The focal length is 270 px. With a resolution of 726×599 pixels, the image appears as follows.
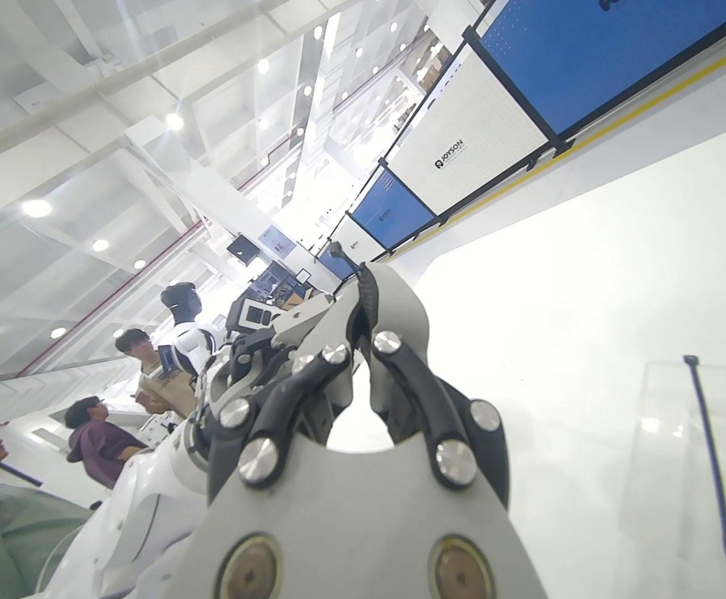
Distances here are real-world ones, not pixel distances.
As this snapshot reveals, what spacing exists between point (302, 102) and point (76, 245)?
19.168ft

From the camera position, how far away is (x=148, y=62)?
4093 mm

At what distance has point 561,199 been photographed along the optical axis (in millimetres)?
1541

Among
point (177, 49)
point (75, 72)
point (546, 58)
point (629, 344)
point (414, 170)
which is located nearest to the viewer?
point (629, 344)

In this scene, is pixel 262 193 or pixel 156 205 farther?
pixel 262 193

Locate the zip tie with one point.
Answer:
(338, 253)

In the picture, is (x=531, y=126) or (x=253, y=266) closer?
(x=531, y=126)

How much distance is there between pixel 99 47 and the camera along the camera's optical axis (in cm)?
366.9

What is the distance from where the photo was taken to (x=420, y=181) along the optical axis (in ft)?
9.34

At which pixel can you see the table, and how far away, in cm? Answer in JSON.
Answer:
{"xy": [566, 255], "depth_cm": 31.9}

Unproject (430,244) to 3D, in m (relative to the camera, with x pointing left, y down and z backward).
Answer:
(-0.721, -0.489, -2.927)

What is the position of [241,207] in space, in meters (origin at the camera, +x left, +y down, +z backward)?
(2.350, -1.479, -4.720)

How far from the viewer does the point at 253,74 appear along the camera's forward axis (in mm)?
5202

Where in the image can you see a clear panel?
[658,432]

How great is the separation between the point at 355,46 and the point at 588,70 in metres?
7.03

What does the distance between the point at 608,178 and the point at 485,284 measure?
1530 mm

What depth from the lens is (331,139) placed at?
679.8cm

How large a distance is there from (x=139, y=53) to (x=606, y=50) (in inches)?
244.03

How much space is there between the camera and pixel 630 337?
0.21 m

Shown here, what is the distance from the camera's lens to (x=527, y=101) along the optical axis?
186.9 cm
